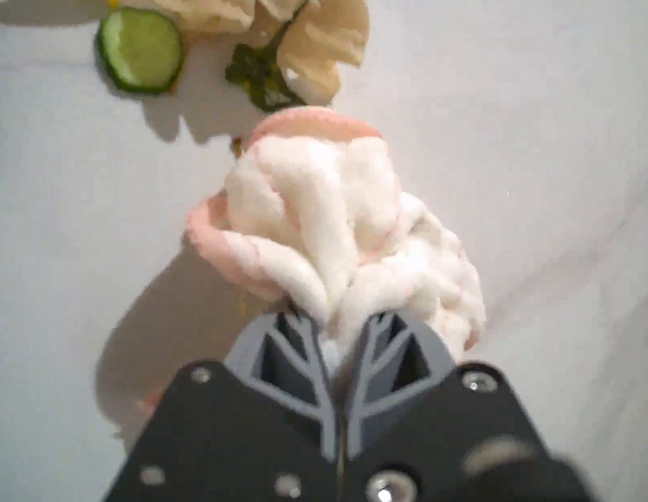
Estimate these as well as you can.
Depth-wise, the cloth at 338,228 or point 227,159: which comes first? Reply in plain English.
Should be the cloth at 338,228.
Tell me whether point 177,219 is closer to the camera than point 406,151.
yes
Need depth of point 305,275 from the camera. Reply in plain English.
Its depth is about 9.6 centimetres.
Tell me how far into the scene point 466,402 sits, measured from the camera. Reply in plain English.
It's 7.0 centimetres away.
Camera distance of point 230,246? Reply in plain English.
Point 230,246 sits about 9.8 centimetres away.
what is distance of point 573,165 to the camera
Reply in plain English.
Point 573,165 sits about 30.1 centimetres away.
